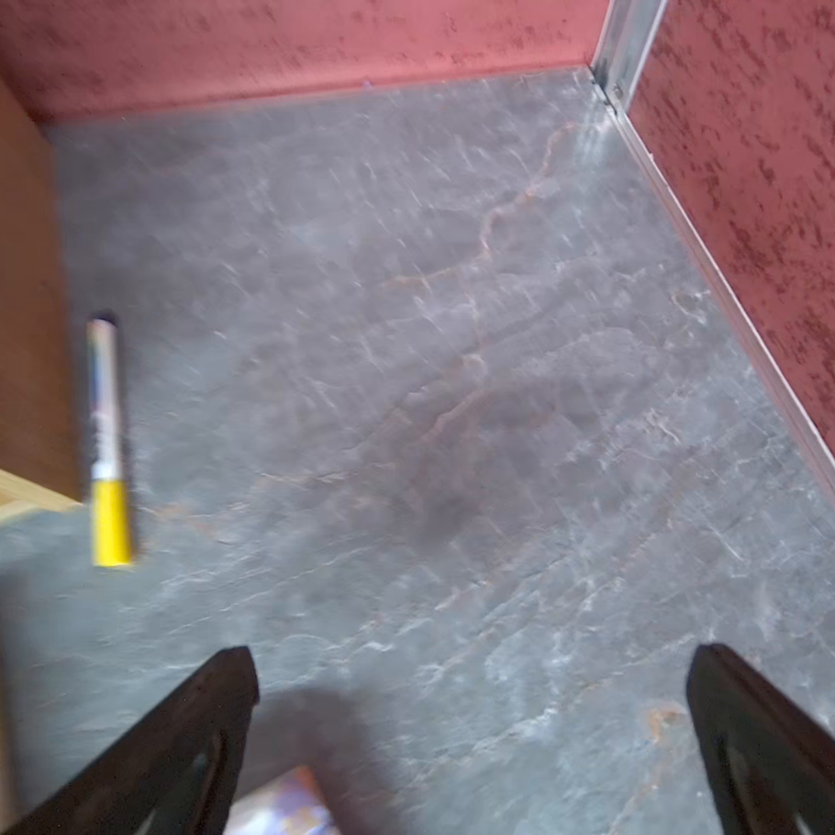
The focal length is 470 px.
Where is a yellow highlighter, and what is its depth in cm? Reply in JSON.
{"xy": [108, 474], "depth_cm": 23.4}
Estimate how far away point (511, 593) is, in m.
0.236
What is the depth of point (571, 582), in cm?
24.1
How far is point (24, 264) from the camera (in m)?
0.252
